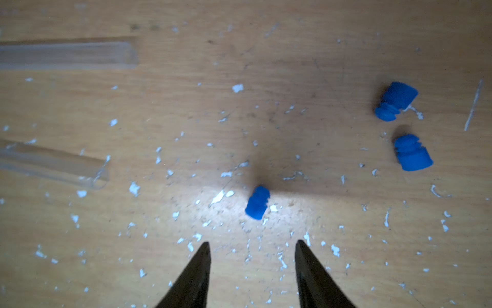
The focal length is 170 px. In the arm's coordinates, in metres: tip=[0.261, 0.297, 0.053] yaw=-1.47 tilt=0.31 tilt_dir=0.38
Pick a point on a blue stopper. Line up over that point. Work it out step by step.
Blue stopper: at (257, 202)
Spot straight below the gripper: (254, 218)
Gap right in the image ≈ 0.003 m
Gap up in the image ≈ 0.011 m
Image right, in the arm's axes = (cos(yaw), sin(yaw)) = (cos(-1.47), sin(-1.47)) = (0.101, -0.995)
Image up, in the arm's axes = (-sin(yaw), cos(yaw)) = (0.995, 0.101)
Move = gap right * image right + gap up * image up = 0.003 * (0.101, -0.995) + 0.011 * (0.995, 0.101) = (0.011, -0.002) m
Goal = tip + move = (0.261, 0.297) + (0.011, -0.002) = (0.272, 0.295) m
Distance to move = sqrt(0.011^2 + (-0.002)^2) = 0.011 m
Already lined up (within 0.02 m)? 0.011 < 0.02, so yes
